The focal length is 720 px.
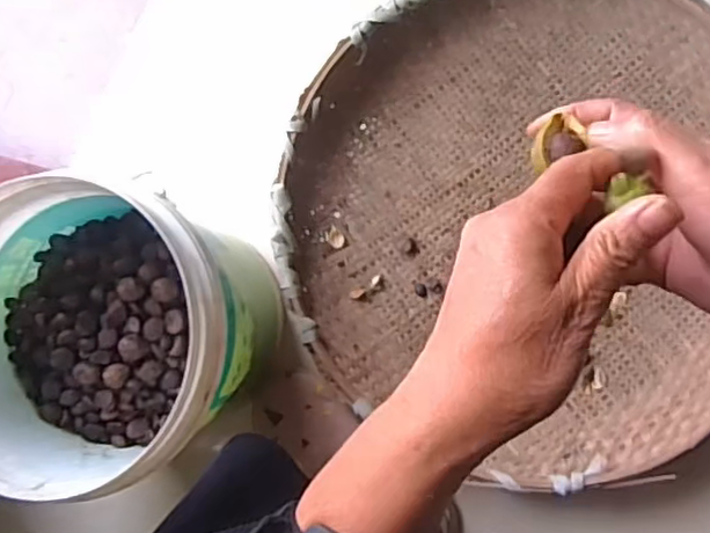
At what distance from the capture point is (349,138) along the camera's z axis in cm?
76.7

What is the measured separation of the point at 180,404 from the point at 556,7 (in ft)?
1.69

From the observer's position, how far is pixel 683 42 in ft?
2.19

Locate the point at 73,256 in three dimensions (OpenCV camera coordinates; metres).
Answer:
(-0.264, -0.011, 0.718)

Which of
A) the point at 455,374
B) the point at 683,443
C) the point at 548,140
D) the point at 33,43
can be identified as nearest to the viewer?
the point at 455,374

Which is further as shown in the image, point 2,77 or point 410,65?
point 2,77

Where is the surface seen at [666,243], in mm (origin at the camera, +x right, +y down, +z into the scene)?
(155, -11, 343)

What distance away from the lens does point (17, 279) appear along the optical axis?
72.2cm

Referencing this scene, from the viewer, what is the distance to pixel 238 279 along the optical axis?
0.71 m

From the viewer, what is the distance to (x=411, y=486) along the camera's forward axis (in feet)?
0.85

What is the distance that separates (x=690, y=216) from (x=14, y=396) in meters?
0.63

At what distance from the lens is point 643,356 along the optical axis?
27.20 inches

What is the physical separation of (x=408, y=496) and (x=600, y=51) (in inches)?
23.09

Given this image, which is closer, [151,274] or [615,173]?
[615,173]

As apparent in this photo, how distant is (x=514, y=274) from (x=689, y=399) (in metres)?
0.48

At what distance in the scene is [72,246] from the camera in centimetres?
72.6

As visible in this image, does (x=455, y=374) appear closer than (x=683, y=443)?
Yes

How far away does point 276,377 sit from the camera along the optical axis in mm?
772

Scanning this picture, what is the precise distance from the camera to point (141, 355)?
2.291 ft

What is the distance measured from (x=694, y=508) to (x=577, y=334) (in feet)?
1.75

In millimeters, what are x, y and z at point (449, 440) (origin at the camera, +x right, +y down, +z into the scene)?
(34, 62, 258)

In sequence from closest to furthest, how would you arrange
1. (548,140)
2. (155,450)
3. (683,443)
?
(548,140) → (155,450) → (683,443)

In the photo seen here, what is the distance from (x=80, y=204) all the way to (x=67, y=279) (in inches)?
2.86
